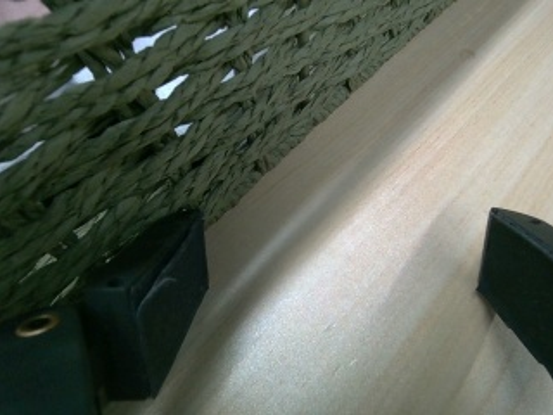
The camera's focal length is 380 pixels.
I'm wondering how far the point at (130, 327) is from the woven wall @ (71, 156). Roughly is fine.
3 cm
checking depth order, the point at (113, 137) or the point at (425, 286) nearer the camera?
the point at (113, 137)
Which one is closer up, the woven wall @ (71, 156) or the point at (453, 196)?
the woven wall @ (71, 156)
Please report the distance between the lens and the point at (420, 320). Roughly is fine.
10 cm
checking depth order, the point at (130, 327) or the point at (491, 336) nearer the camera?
the point at (130, 327)
